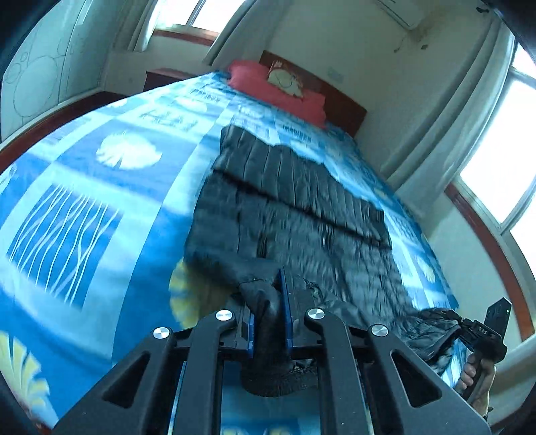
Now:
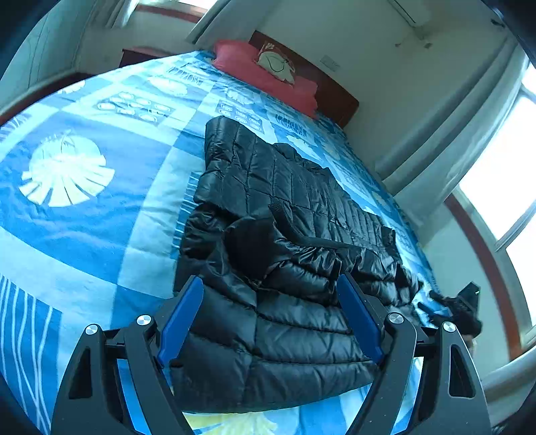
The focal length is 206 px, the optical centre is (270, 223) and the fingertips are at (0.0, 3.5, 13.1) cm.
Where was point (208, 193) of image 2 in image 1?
[219, 165]
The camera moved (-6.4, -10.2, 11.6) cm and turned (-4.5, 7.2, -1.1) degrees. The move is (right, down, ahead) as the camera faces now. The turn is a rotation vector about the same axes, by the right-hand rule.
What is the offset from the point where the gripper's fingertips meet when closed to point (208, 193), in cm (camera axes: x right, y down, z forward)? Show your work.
Match in image 1: (219, 165)
Lens distortion: too large to triangulate
Estimated depth ≈ 20.6 cm
Right of the camera ≈ -6.4 cm
Down from the camera ≈ -3.1 cm
From the fingertips = (right, down, depth) − fingertips = (-6.4, -3.1, 20.6) − (0.0, 3.5, 13.1) = (-6.4, -6.6, 7.5) cm
Between the fingers? no
